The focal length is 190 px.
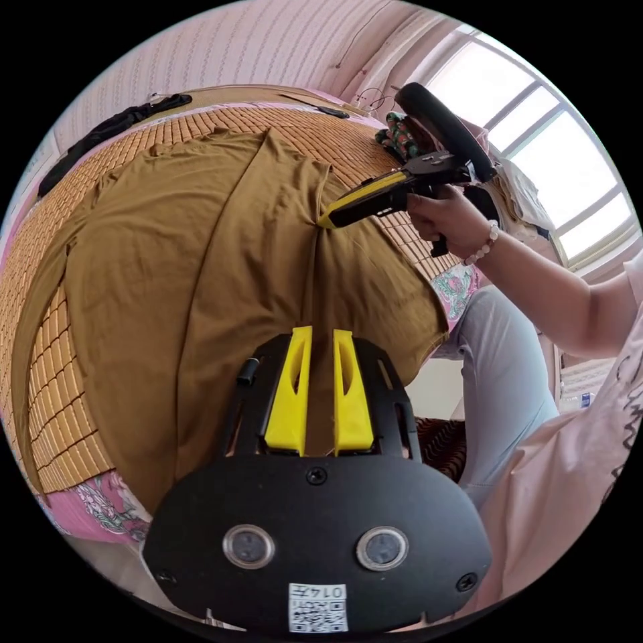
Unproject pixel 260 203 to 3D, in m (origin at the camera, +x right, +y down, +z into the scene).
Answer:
(-0.107, -0.210, 0.266)

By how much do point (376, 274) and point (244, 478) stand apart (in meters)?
0.31

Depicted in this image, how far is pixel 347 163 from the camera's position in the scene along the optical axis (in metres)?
0.42

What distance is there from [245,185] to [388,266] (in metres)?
0.30

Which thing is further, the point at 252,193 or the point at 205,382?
the point at 252,193

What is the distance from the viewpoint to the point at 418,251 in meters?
0.38

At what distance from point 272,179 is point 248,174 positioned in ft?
0.16

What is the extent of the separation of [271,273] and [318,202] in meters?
0.18

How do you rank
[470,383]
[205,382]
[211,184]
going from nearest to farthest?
[205,382], [211,184], [470,383]

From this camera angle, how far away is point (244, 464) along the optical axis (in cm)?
4.7

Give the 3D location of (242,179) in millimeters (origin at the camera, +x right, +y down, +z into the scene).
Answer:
(-153, -276, 266)

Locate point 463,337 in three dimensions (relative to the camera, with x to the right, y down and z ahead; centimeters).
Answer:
(36.9, 2.6, 42.1)

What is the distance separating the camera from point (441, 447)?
0.35 meters

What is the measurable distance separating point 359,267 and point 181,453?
346 millimetres

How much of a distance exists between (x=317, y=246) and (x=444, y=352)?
1.656 feet

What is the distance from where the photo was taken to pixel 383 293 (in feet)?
0.96

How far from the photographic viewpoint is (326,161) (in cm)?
39.1

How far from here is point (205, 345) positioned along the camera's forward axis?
0.600 ft

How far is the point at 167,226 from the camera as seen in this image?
195mm

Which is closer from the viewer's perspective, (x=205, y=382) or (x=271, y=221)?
(x=205, y=382)

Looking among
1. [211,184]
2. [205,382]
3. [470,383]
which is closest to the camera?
[205,382]

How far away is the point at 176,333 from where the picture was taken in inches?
6.87

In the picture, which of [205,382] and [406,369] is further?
[406,369]
